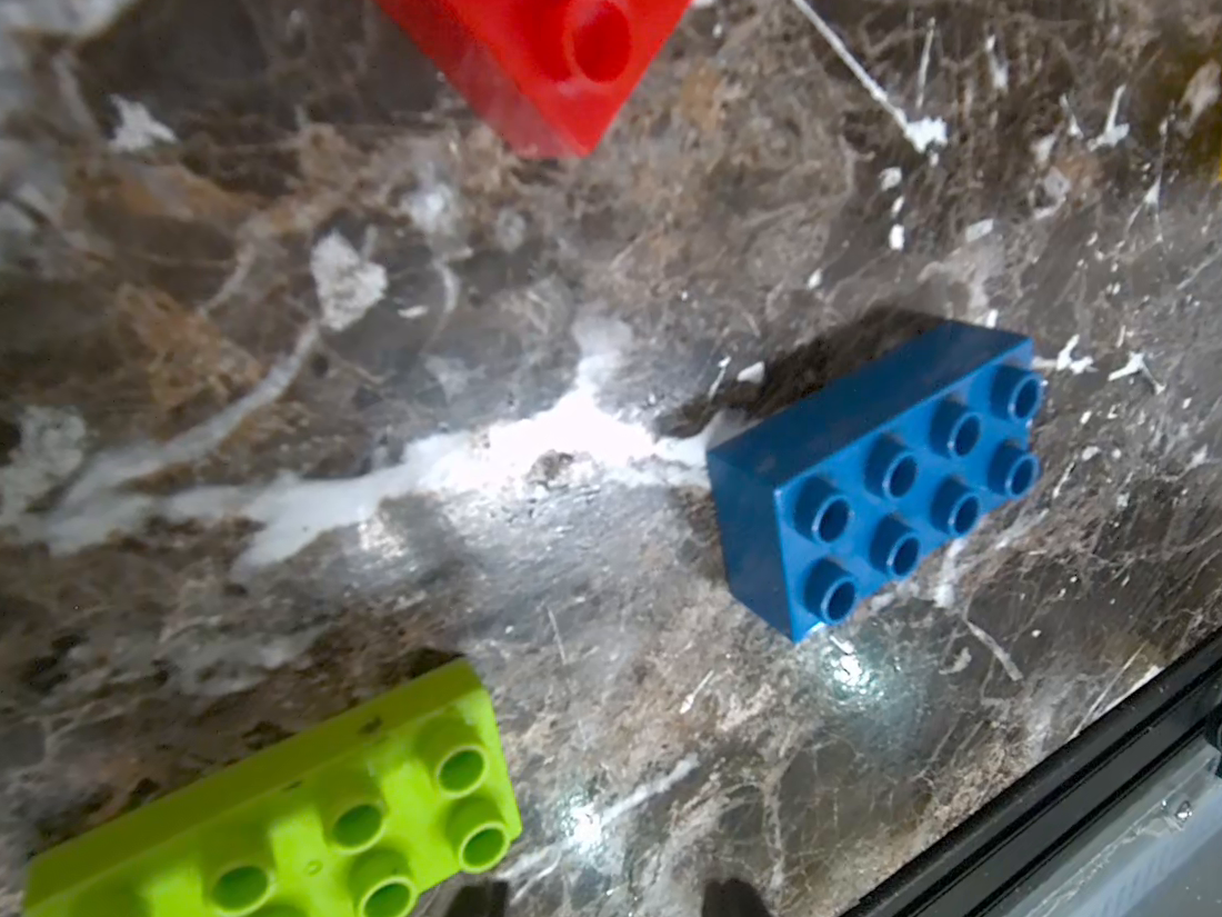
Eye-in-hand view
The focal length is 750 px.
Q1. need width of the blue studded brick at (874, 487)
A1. about 3.5cm

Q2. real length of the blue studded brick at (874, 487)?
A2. about 7.1cm

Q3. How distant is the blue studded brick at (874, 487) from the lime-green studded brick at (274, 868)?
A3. about 10.9cm

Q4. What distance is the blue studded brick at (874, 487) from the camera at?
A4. about 13.0cm

